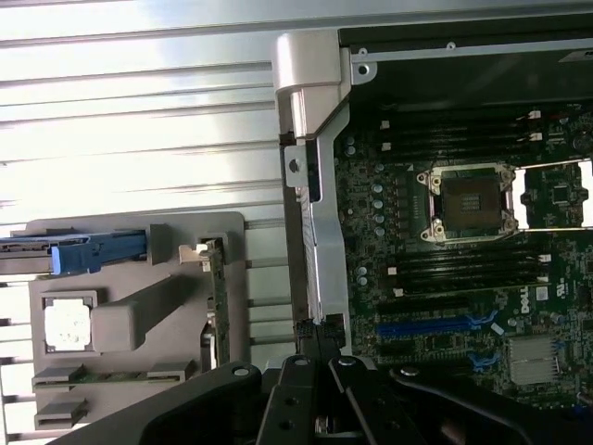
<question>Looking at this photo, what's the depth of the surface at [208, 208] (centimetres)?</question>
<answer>37.0 cm.</answer>
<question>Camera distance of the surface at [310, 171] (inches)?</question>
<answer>8.6 in.</answer>
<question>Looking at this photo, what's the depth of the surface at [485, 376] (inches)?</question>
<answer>14.1 in.</answer>
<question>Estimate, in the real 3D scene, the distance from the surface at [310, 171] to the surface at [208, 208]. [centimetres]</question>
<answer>18.1 cm.</answer>
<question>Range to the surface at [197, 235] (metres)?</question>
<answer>0.365 m.</answer>
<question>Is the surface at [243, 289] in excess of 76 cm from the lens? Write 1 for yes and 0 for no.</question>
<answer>0</answer>
